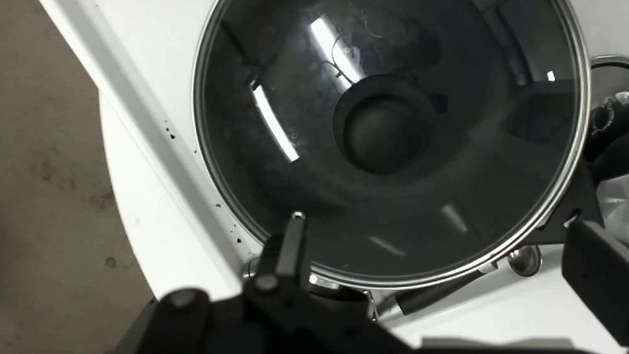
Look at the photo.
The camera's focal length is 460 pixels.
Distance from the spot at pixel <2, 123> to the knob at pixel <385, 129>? Straight-line distance, the knob at pixel <385, 129> to the spot at pixel <2, 123>: 132.2 centimetres.
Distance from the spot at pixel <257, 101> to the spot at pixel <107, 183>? Straight-line distance, the spot at pixel <107, 183> to the spot at pixel <257, 101>: 106.3 centimetres.
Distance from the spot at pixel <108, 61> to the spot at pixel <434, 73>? Straight-line distance, the spot at pixel <434, 73> to the spot at pixel <108, 61>: 27.9 centimetres.
